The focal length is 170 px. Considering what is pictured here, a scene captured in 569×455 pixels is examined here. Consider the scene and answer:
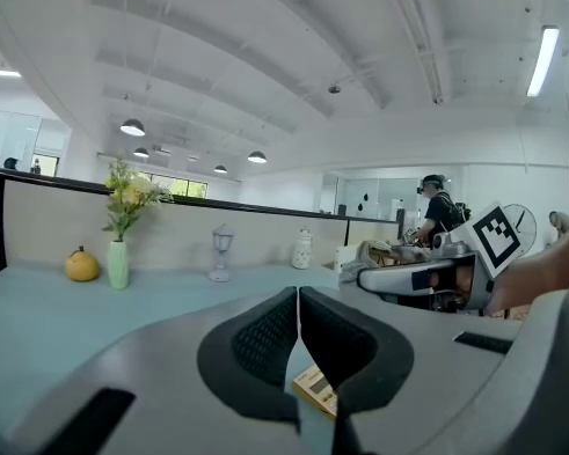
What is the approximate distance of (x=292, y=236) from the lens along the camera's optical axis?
0.927m

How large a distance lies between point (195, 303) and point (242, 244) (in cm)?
35.1

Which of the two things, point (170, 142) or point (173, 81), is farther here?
point (170, 142)

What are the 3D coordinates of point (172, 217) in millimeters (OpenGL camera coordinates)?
(-378, 27, -539)

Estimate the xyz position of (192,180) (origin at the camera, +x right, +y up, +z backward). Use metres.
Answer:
(-2.775, 1.370, -4.851)

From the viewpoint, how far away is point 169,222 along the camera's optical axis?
21.16 inches

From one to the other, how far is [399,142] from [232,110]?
13.286 ft

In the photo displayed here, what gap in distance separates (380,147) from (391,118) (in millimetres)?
726

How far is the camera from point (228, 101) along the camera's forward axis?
3402 mm

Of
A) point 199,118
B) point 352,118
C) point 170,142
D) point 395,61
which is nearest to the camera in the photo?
point 395,61

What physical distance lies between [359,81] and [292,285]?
3.469m

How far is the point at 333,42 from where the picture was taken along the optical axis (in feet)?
5.420

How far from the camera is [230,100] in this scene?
340.6cm

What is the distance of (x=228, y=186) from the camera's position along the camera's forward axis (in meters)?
5.273

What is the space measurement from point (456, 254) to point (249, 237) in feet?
2.281

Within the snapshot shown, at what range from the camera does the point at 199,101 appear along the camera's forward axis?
335.9 cm

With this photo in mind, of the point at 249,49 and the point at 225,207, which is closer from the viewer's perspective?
the point at 225,207

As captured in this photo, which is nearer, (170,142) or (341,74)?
(341,74)

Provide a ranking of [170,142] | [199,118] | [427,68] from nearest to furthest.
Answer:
[427,68], [199,118], [170,142]

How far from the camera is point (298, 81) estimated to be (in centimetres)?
286.4

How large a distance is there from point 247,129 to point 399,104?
4084mm

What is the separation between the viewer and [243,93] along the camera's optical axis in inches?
128.51

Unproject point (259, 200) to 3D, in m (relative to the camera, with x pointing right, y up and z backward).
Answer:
(-0.807, 0.829, -5.435)
